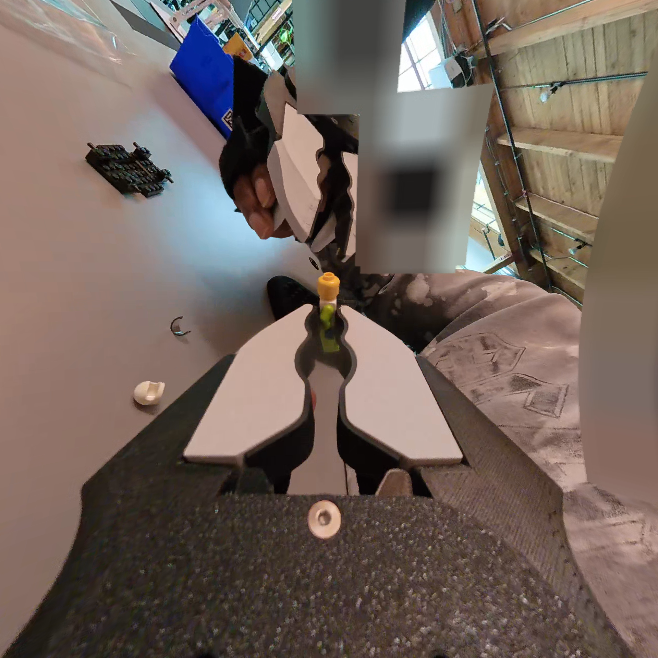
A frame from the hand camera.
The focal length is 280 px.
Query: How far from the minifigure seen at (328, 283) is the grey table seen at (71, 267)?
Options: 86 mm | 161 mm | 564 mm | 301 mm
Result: 161 mm
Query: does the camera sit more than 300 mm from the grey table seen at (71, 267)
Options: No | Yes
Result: No
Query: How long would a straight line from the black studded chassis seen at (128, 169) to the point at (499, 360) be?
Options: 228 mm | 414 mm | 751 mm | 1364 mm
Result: 414 mm
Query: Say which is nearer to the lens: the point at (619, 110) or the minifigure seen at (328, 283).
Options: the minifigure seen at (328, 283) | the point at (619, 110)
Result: the minifigure seen at (328, 283)
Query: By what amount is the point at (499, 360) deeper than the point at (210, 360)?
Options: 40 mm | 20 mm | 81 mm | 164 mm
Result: 81 mm
